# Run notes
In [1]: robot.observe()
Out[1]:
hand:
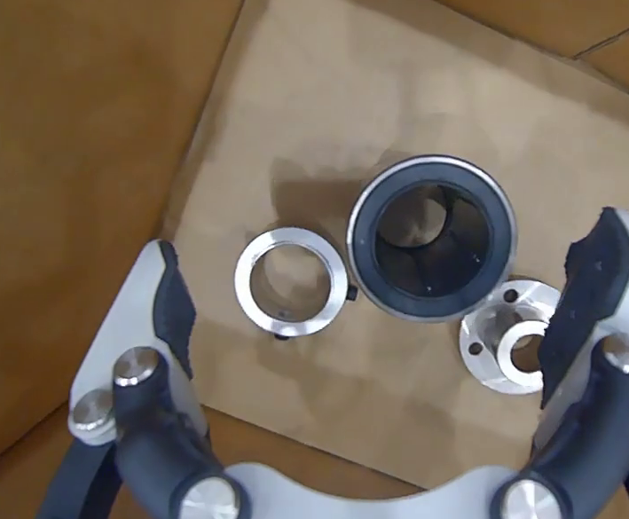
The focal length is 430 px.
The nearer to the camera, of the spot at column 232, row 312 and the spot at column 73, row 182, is the spot at column 73, row 182.
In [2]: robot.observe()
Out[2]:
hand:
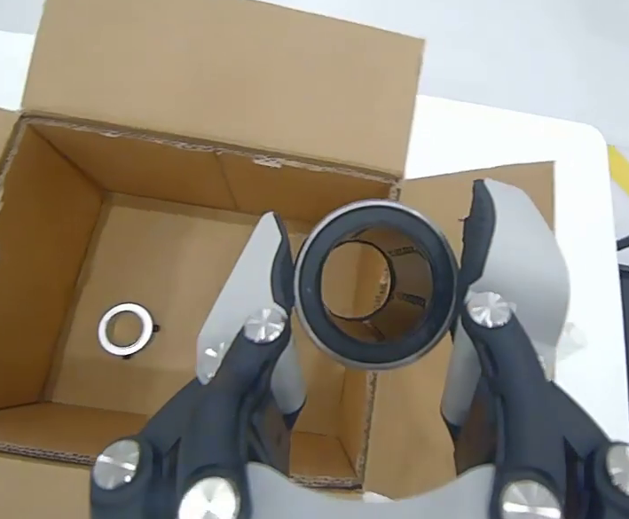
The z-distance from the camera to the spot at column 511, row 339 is 78 mm.
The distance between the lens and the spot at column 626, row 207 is 1161 mm.
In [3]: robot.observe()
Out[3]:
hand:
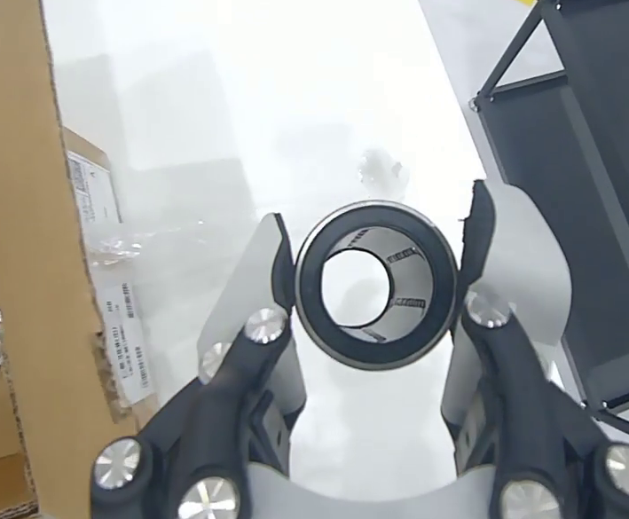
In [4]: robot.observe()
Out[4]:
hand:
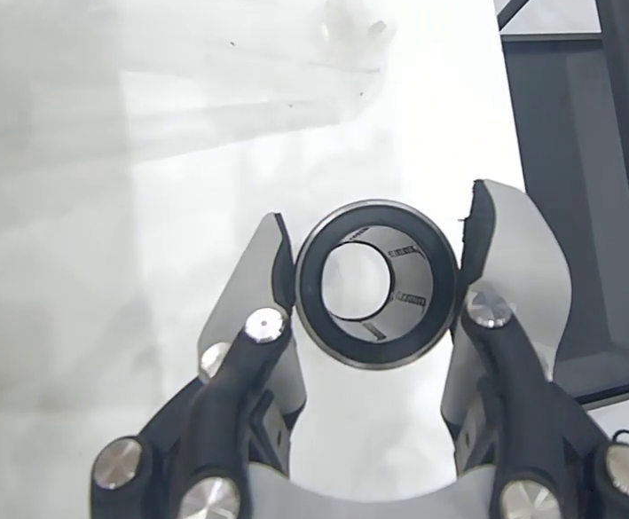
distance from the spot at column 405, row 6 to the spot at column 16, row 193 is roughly 231 mm
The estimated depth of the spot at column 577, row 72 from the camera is 843 mm.
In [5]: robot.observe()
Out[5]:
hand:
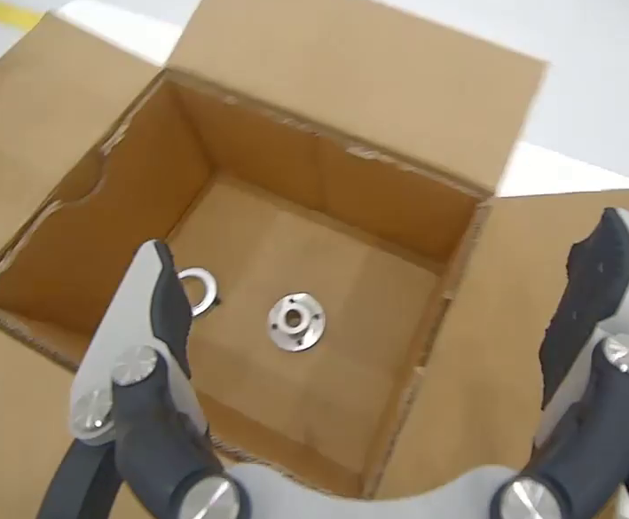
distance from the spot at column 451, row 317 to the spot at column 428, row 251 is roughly 175 mm
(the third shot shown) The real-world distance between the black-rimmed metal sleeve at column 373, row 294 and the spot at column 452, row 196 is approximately 119 mm.
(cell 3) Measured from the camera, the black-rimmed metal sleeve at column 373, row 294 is 384 mm away.
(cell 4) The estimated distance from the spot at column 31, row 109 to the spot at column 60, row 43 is 37 mm.
